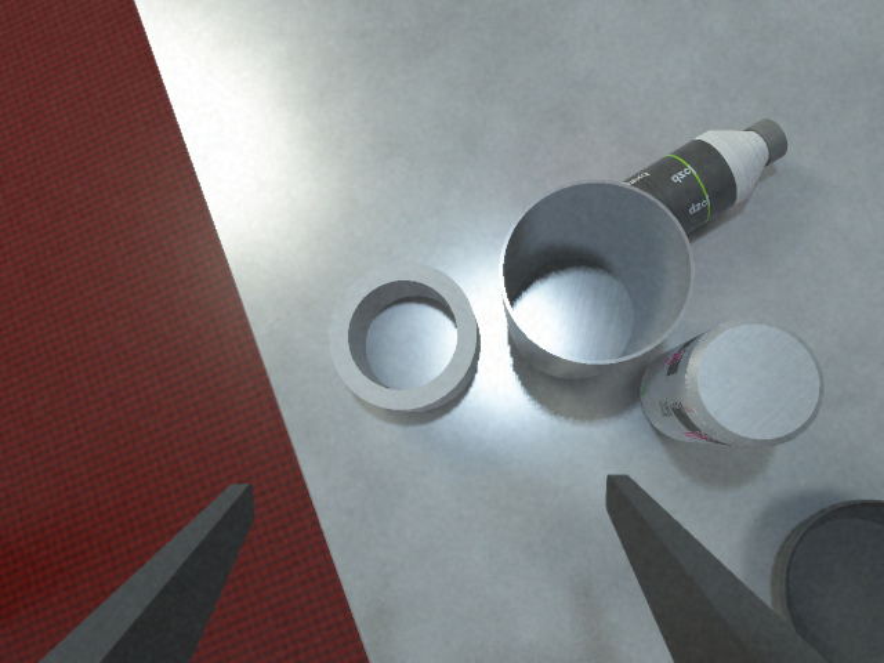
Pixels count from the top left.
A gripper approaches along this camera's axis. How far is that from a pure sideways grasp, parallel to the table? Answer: 78°
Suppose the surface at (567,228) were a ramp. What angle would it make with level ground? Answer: 89°
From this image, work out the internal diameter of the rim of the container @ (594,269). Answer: 9.6 cm
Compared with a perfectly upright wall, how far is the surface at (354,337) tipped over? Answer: 1°
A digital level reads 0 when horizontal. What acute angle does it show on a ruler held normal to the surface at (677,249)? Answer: 0°
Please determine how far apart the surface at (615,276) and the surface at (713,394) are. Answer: 15.3 cm
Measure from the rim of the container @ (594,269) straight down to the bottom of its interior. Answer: 12.8 cm
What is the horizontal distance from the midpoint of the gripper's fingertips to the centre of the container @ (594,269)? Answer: 11.9 cm
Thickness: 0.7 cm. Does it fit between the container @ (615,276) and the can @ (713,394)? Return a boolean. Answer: true
